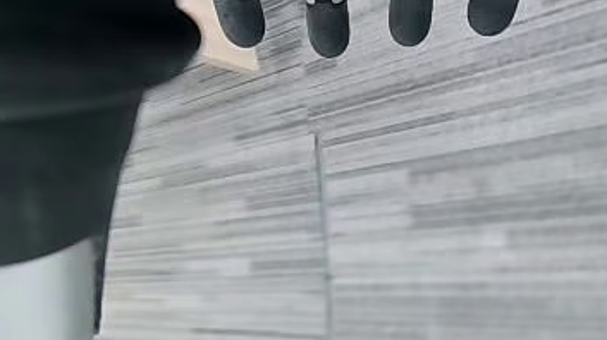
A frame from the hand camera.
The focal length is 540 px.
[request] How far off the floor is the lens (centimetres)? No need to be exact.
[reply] 66cm
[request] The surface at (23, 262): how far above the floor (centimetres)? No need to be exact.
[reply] 63cm
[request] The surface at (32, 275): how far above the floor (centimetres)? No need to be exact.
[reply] 63cm
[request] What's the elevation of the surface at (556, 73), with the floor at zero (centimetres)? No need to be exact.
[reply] 0cm
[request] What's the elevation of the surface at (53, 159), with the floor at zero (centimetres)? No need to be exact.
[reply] 63cm
